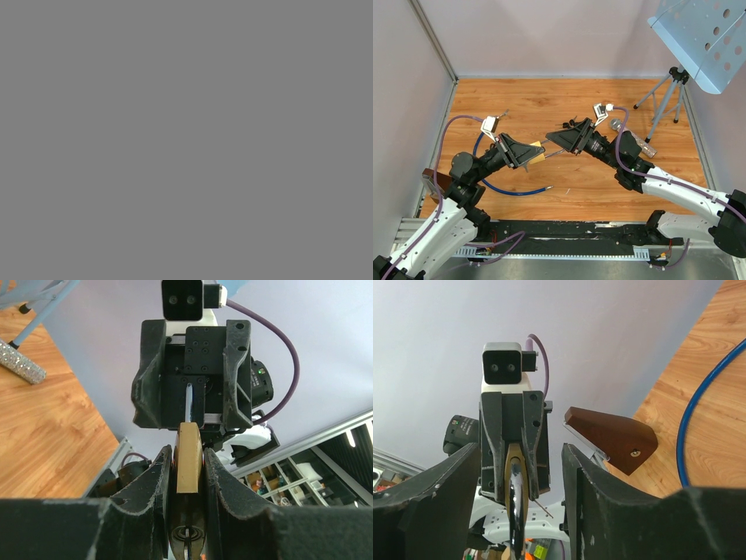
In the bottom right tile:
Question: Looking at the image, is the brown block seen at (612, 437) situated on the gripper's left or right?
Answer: right

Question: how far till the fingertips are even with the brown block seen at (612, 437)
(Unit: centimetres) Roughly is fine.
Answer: 24 centimetres

